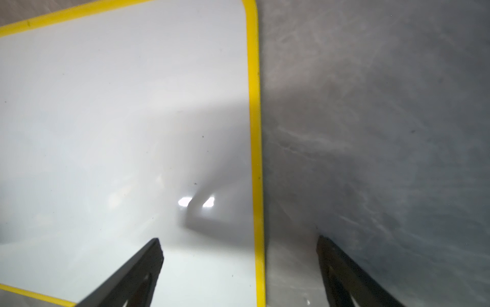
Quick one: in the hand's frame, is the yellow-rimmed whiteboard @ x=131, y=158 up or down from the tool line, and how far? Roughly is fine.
Up by 0.03 meters.
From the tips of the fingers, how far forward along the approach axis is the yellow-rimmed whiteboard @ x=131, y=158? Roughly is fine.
0.04 meters.
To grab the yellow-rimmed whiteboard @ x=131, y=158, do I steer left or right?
Left.
